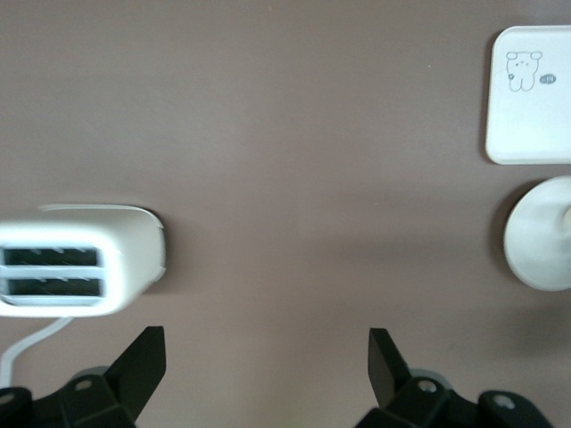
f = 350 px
The sideways correction needed to align the end effector with the toaster at pixel (80, 271) is 28.7 cm left.
Looking down the gripper's axis, the fingertips are behind the toaster at pixel (80, 271) by 32.3 cm.
